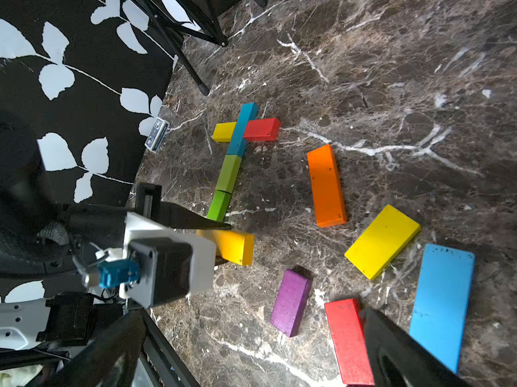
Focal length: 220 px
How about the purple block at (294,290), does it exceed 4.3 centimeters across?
no
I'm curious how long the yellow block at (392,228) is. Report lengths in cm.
6.0 centimeters
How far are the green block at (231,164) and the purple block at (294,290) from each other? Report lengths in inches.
8.3 inches
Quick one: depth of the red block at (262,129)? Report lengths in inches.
13.5 inches
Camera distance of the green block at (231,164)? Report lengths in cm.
36.9 centimeters
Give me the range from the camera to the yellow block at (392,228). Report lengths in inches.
7.6 inches
